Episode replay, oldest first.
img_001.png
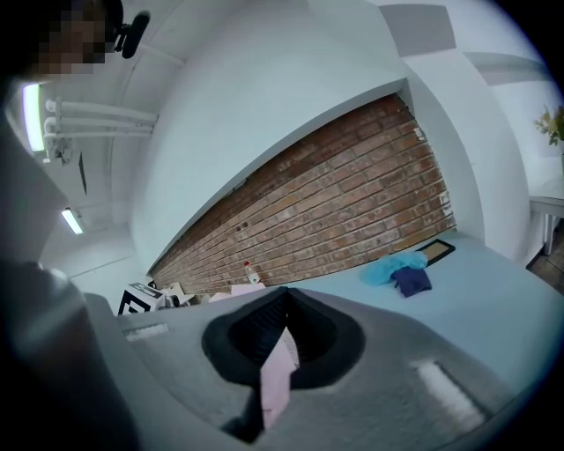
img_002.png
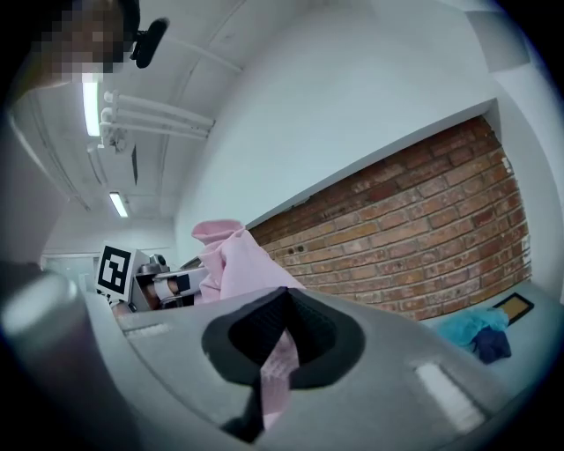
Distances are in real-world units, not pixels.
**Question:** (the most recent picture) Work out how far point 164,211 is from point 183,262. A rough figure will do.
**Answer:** Approximately 199 cm

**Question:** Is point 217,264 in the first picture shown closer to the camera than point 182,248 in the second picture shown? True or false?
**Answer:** True

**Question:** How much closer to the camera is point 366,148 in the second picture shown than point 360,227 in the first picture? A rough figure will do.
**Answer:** 20 cm

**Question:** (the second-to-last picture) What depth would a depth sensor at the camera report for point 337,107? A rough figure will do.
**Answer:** Approximately 39 cm

